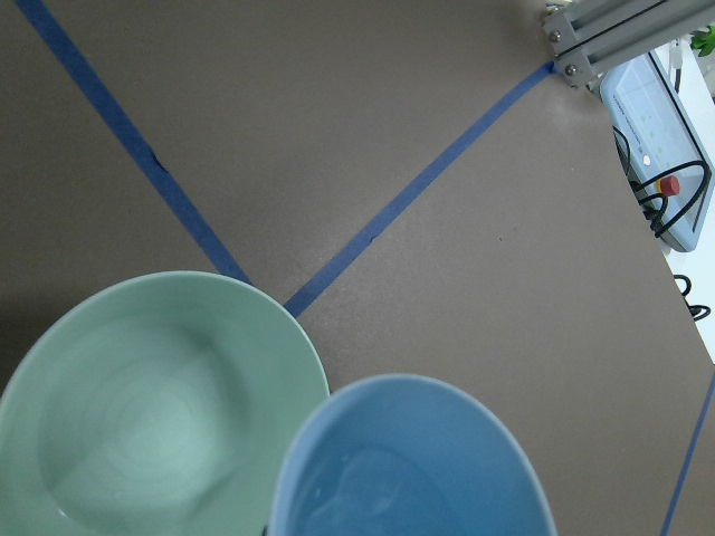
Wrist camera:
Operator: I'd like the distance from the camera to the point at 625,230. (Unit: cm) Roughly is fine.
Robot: 49 centimetres
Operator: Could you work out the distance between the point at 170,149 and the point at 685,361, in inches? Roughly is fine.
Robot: 21 inches
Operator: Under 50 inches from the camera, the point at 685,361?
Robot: Yes
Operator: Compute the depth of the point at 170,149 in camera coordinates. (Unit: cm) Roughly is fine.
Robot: 24 centimetres
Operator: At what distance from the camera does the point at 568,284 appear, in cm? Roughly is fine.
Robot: 42 centimetres
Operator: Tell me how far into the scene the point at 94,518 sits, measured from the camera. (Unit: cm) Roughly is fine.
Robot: 19 centimetres
